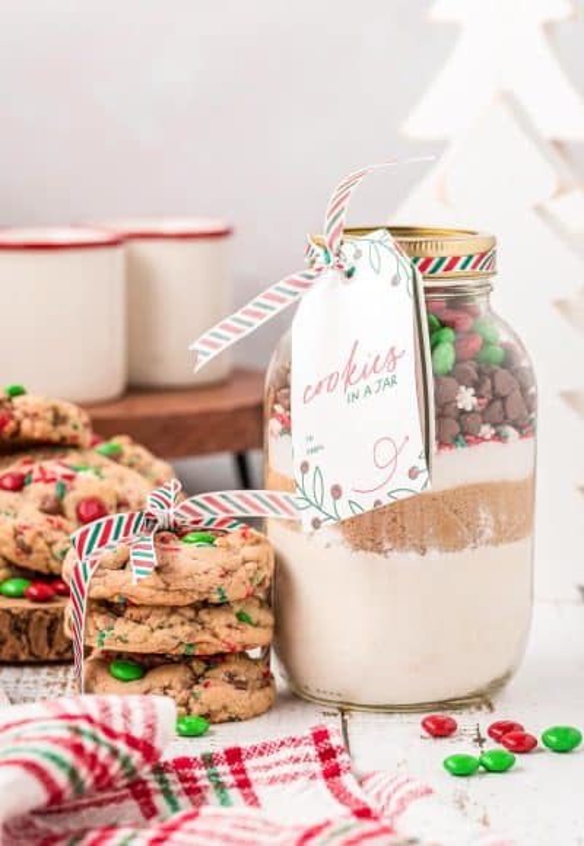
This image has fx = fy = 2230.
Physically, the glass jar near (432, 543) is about 17 cm in length.
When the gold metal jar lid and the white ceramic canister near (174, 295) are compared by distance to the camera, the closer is the gold metal jar lid.
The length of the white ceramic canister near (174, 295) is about 10 cm.
